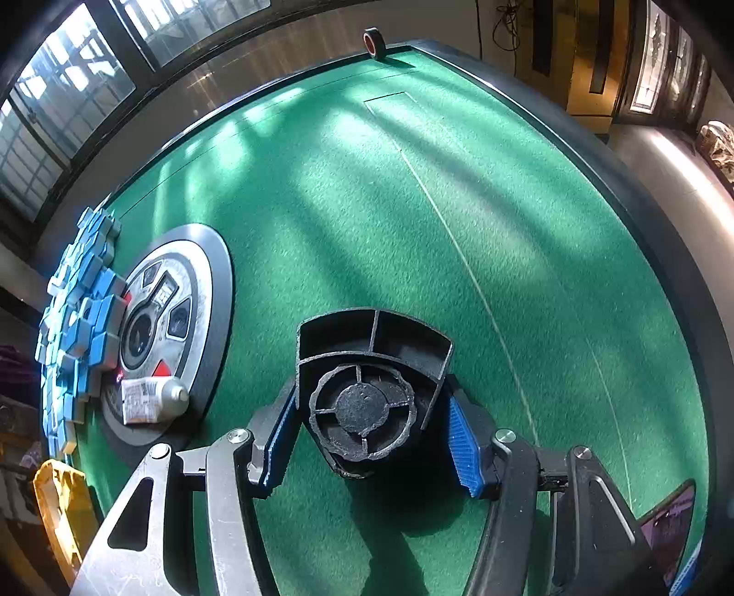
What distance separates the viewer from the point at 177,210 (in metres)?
0.254

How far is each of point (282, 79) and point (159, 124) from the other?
0.910 metres

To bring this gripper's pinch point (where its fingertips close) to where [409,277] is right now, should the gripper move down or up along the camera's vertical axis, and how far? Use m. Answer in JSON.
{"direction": "up", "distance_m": 0.055}

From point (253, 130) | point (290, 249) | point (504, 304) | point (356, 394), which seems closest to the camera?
point (356, 394)

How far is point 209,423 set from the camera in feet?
0.481

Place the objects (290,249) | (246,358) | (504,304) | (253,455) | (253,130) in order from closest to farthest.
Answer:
(253,455)
(504,304)
(246,358)
(290,249)
(253,130)

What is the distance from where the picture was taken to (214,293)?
7.25 inches

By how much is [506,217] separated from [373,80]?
28.8 centimetres

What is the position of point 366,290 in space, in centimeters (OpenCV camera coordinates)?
(-0.1, -1.1, 15.8)

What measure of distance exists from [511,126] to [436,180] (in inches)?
4.50

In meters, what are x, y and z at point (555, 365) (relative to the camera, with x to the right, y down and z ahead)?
(0.095, 0.028, 0.118)

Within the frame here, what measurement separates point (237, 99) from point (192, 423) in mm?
518

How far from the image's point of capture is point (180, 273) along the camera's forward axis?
0.667 feet

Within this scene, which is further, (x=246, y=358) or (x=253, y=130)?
(x=253, y=130)

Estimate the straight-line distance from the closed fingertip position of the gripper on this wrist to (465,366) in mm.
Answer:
47

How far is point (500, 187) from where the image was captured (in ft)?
0.550

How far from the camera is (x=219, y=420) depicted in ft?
0.479

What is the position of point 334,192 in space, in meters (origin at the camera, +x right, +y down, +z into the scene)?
(-0.026, -0.088, 0.197)

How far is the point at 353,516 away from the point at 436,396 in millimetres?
78

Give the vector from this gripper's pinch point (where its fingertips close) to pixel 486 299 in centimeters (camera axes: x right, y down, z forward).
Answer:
(6.1, -4.2, 1.1)

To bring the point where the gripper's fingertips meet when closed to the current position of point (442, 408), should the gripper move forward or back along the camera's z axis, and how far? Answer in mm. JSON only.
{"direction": "back", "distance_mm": 25}

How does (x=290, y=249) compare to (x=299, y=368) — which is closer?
(x=299, y=368)

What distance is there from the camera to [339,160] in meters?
0.213

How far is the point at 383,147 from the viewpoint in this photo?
0.684 feet

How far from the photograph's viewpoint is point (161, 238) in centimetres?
23.9

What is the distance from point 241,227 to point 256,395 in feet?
0.446

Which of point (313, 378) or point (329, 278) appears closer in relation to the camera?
point (313, 378)
